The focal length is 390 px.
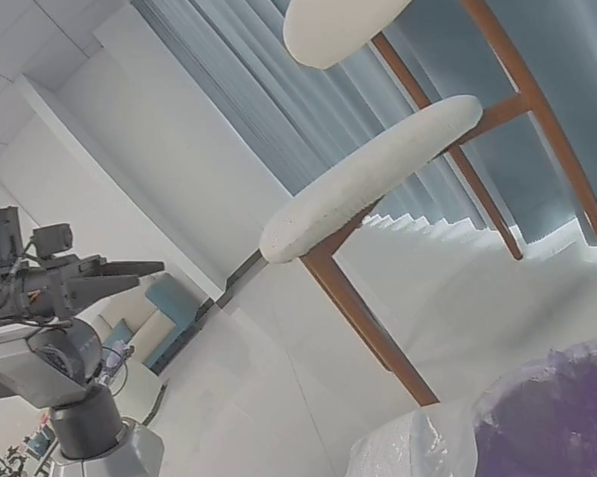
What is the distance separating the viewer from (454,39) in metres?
0.734

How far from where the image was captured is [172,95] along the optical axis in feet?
12.382

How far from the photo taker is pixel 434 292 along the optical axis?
1.048 m

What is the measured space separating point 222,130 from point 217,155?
22.8cm

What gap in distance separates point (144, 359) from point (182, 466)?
7.295ft

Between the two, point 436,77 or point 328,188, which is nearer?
point 328,188

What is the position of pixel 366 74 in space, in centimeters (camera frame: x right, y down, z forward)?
(16.5, -46.4, 111.4)

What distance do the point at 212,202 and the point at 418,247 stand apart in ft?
9.191

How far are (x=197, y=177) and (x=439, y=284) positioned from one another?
3188 millimetres

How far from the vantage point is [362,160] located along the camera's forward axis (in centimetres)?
48.8

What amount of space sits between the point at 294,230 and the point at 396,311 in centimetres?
74.5

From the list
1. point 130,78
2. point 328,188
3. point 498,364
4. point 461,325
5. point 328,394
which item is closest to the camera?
point 328,188

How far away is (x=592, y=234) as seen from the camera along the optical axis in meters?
0.679

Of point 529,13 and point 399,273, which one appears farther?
point 399,273

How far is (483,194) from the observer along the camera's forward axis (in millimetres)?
858

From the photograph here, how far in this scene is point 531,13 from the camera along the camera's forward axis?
0.550m

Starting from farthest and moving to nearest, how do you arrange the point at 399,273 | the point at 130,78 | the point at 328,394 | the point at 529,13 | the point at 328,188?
the point at 130,78 > the point at 399,273 > the point at 328,394 > the point at 529,13 > the point at 328,188

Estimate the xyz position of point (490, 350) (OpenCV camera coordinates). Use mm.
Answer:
(373, 209, 686)

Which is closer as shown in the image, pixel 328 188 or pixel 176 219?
pixel 328 188

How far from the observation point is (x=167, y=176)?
3.854 metres

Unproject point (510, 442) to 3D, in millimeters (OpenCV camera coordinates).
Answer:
(176, 171, 268)

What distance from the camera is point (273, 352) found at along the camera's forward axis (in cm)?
163.4

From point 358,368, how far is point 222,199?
3108mm
